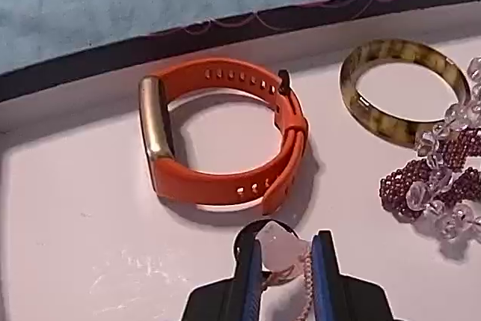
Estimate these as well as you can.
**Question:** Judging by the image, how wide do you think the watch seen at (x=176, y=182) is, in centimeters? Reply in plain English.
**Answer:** The watch seen at (x=176, y=182) measures 5.9 centimeters across.

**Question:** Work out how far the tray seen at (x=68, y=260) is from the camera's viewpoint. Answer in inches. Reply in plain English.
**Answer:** In camera coordinates, the tray seen at (x=68, y=260) has a depth of 5.7 inches.

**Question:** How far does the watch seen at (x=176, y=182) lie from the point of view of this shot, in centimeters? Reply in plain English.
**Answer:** In camera coordinates, the watch seen at (x=176, y=182) has a depth of 15.0 centimeters.

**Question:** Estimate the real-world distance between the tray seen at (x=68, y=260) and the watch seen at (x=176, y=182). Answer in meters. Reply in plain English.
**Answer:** The actual distance between the tray seen at (x=68, y=260) and the watch seen at (x=176, y=182) is close to 0.049 meters.

